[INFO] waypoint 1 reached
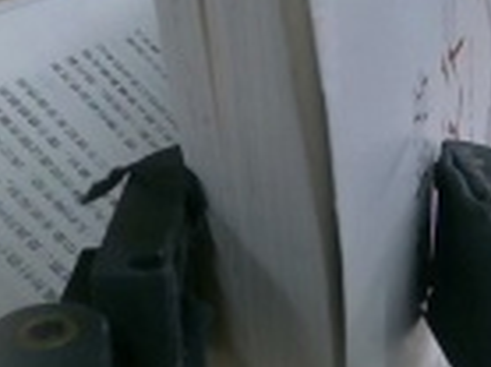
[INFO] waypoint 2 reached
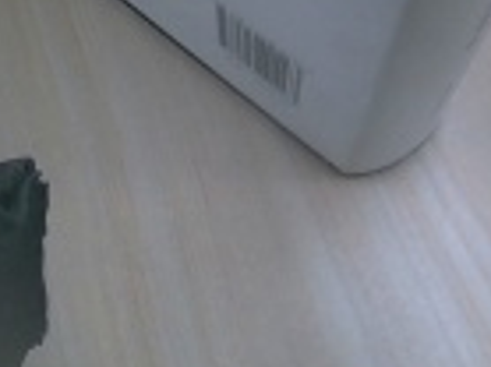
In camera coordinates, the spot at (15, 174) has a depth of 0.089 metres.
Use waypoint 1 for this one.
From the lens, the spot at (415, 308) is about 0.098 metres away.
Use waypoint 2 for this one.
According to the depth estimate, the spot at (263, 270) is 0.195 metres from the camera.
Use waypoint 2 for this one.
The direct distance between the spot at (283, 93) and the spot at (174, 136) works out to 0.037 metres.
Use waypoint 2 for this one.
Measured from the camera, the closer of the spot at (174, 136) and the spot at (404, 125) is the spot at (404, 125).
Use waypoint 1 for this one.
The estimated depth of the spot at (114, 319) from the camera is 0.074 metres.
